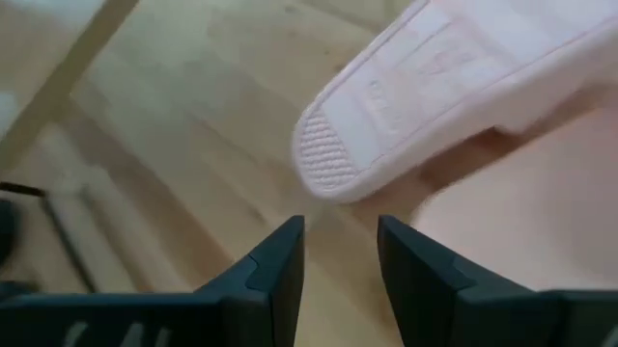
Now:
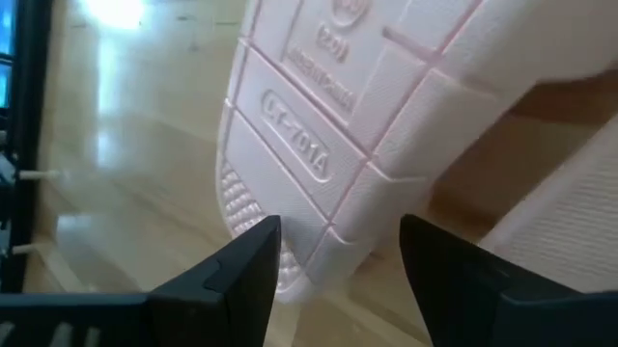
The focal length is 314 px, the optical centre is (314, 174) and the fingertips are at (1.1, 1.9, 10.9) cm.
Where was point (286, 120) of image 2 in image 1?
[379, 99]
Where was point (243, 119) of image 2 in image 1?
[348, 89]
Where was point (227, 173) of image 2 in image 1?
[315, 117]
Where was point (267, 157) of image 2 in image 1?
[360, 113]
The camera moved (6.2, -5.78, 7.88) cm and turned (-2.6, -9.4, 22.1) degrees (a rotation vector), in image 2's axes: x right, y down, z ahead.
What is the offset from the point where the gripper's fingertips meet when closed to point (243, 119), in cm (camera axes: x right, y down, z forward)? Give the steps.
In image 1: (348, 89)
Lens distortion: small
Without the rotation = (348, 89) rotated by (2.6, 9.4, -22.1) degrees = (362, 55)
Shift in x = 362 - 243 = 119 px
Pixels from centre = 362 - 314 = 48 px
Depth = (focal length * move right - pixels from centre * move ahead) / shift = (314 * 6.2 - 48 * 7.88) / 119 = (1946.8 - 378.24) / 119 = 1568.56 / 119 = 13.2 cm
Right of the camera = (x - centre x) * depth / focal length = (243 - 314) * 13.2 / 314 = -3.0 cm
Down from the camera = (y - centre y) * depth / focal length = (119 - 174) * 13.2 / 314 = -2.3 cm
Offset = (right, down, depth) - fingertips = (-3.0, -2.3, 13.2) - (1.1, 1.9, 10.9) = (-4.1, -4.2, 2.3) cm
Would closing now pinch that exact spot? no
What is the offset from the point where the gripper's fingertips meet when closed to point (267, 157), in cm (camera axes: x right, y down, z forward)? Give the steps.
In image 1: (360, 113)
Lens distortion: small
Without the rotation = (360, 113) rotated by (2.6, 9.4, -22.1) degrees = (383, 73)
Shift in x = 383 - 267 = 116 px
Pixels from centre = 383 - 314 = 69 px
Depth = (focal length * move right - pixels from centre * move ahead) / shift = (314 * 6.2 - 69 * 7.88) / 116 = (1946.8 - 543.72) / 116 = 1403.08 / 116 = 12.1 cm
Right of the camera = (x - centre x) * depth / focal length = (267 - 314) * 12.1 / 314 = -1.8 cm
Down from the camera = (y - centre y) * depth / focal length = (157 - 174) * 12.1 / 314 = -0.7 cm
Offset = (right, down, depth) - fingertips = (-1.8, -0.7, 12.1) - (1.1, 1.9, 10.9) = (-2.9, -2.6, 1.2) cm
Would closing now pinch that exact spot? no
